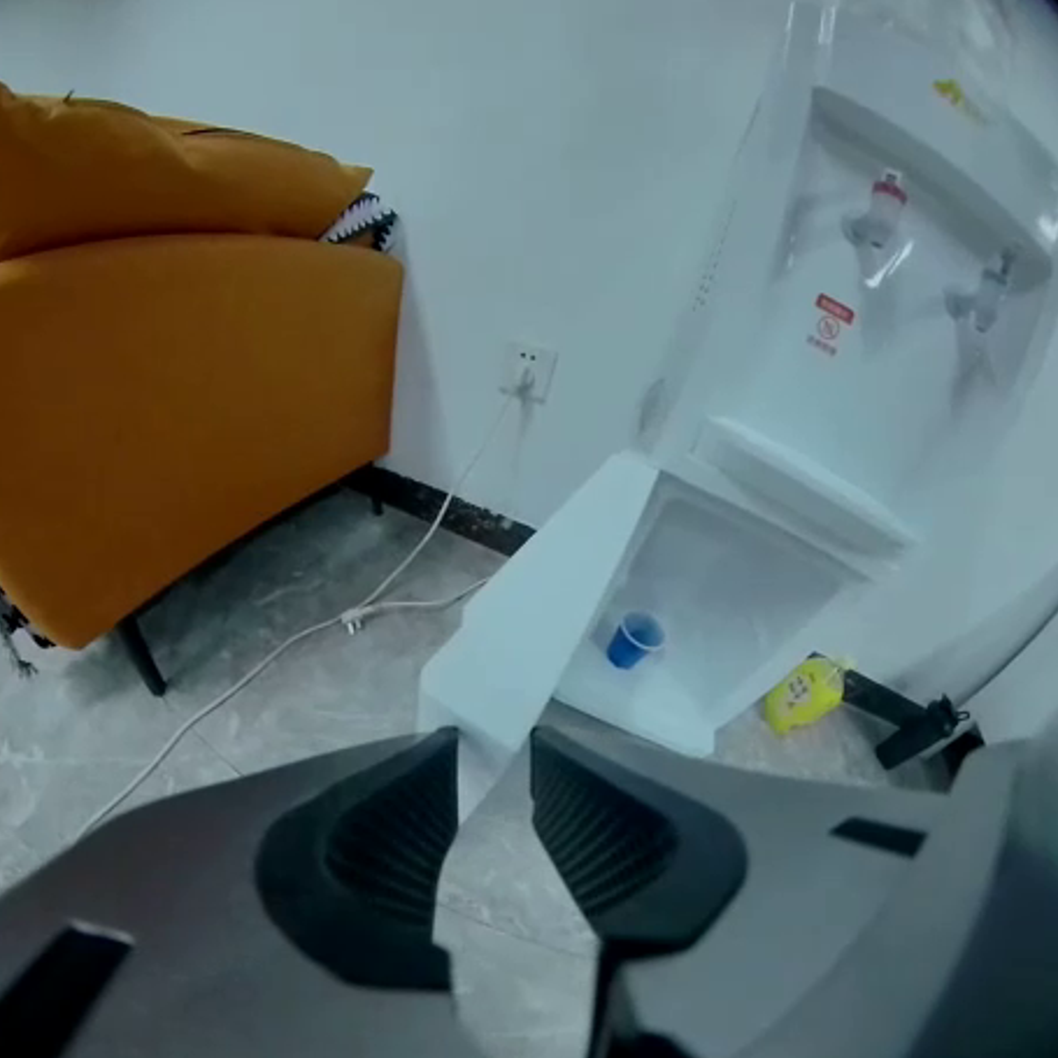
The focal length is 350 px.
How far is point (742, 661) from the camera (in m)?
0.406
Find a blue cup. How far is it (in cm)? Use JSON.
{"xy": [633, 640], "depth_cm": 45.0}
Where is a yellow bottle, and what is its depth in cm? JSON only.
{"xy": [803, 694], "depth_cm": 48.2}
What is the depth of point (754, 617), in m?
0.393
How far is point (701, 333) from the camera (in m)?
0.216
